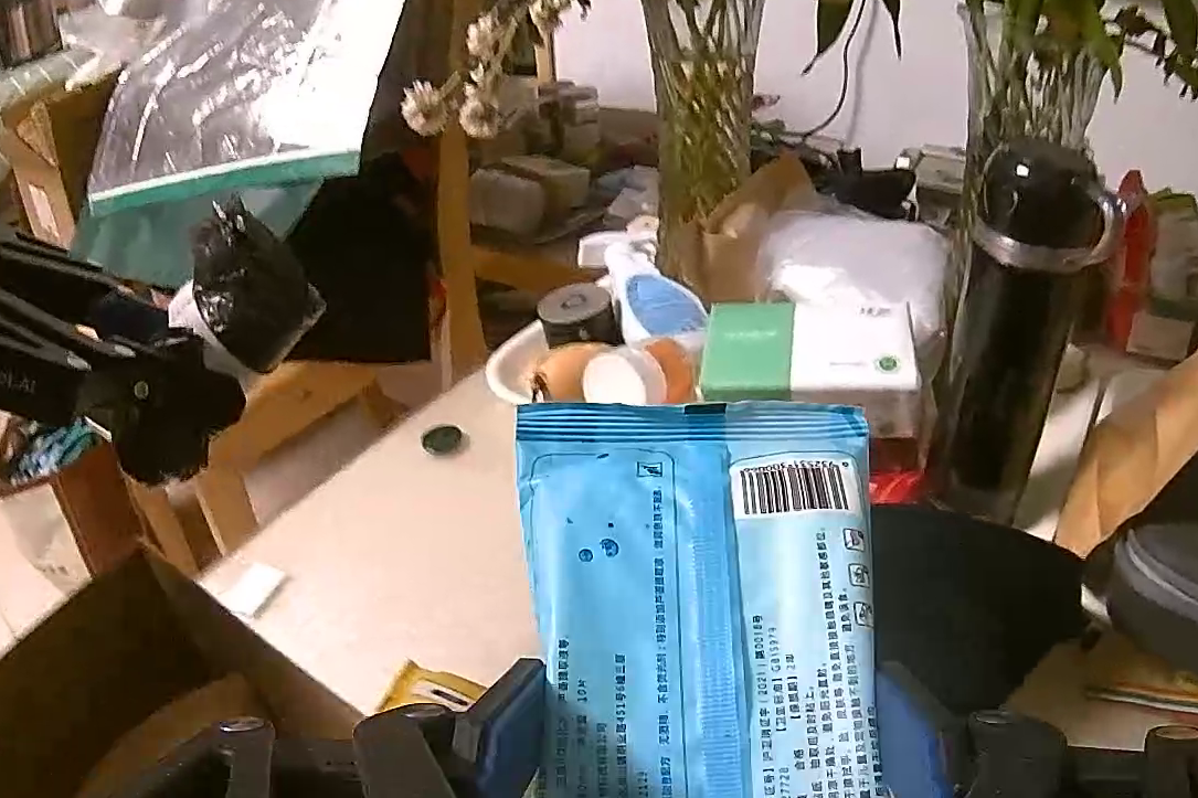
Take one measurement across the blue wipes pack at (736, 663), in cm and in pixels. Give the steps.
Real size: about 5.7 cm
Endpoints: (545, 667), (877, 661)
Size in the image = sqrt((877 - 545)^2 + (667 - 661)^2) = 332 px
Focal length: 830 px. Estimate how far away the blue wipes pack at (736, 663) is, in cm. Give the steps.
Depth = focal length * real size / size in the image = 830 * 5.7 / 332 = 14.2 cm
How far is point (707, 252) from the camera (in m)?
0.610
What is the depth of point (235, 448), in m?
0.696
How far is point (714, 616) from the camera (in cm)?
14.3
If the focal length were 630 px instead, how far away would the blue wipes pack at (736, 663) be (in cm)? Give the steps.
Depth = focal length * real size / size in the image = 630 * 5.7 / 332 = 10.8 cm
